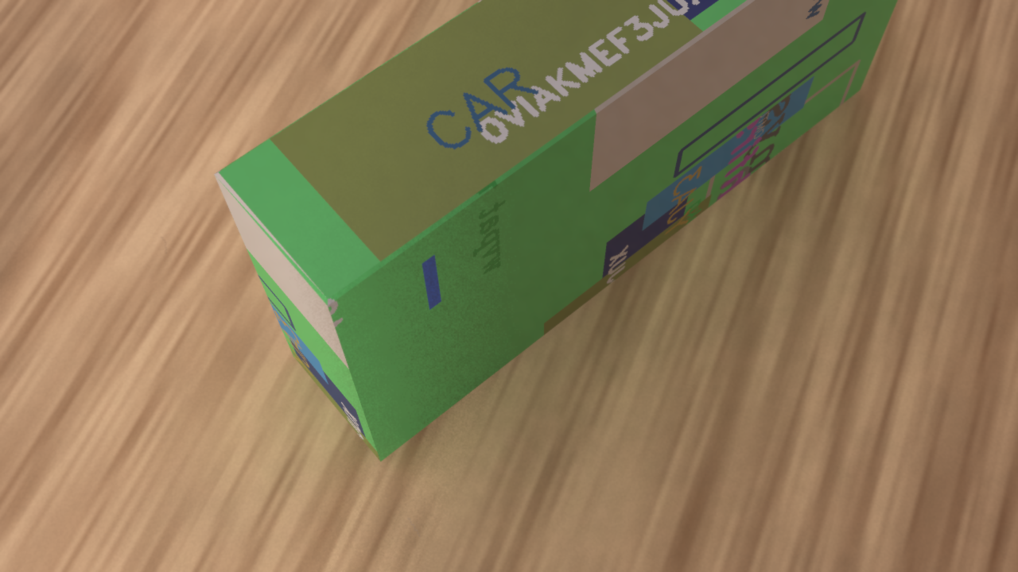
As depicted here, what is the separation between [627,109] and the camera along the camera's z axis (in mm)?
261

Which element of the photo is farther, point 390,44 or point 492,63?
point 390,44

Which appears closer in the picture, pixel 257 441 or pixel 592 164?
pixel 592 164

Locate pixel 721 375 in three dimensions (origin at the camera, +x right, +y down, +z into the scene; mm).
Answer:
(60, 25, 326)

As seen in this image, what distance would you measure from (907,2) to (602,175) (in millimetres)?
170

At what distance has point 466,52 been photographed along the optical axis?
25.9 cm

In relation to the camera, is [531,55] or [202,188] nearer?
[531,55]

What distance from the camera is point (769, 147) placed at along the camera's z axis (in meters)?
0.349

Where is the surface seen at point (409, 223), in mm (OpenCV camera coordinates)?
(-20, -13, 239)

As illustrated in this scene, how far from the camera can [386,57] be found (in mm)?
380

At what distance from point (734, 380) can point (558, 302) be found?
54 mm

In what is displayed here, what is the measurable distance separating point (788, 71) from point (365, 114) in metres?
0.125

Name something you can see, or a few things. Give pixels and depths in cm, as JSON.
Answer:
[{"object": "box", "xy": [518, 179], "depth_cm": 24.9}]

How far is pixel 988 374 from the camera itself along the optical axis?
32.6 centimetres

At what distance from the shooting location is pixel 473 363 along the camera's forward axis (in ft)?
1.016

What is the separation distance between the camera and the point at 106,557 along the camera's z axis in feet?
1.001

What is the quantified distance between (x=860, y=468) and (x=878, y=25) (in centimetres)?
12.7

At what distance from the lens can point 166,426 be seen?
0.322m
